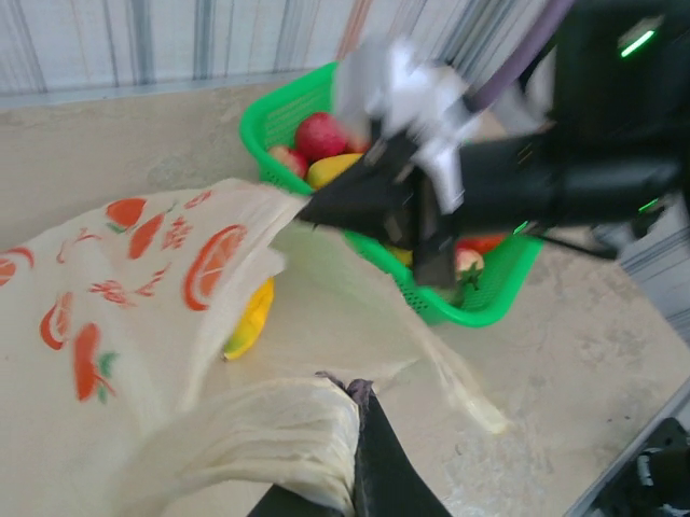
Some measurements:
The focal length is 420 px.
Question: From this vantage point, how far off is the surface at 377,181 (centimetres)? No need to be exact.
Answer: 24 cm

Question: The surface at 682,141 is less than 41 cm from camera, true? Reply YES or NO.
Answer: YES

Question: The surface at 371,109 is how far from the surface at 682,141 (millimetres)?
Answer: 142 mm

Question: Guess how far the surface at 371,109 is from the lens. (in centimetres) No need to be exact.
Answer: 18 cm

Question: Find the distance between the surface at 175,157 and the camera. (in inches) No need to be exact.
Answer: 21 in

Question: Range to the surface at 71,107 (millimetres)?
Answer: 530 mm

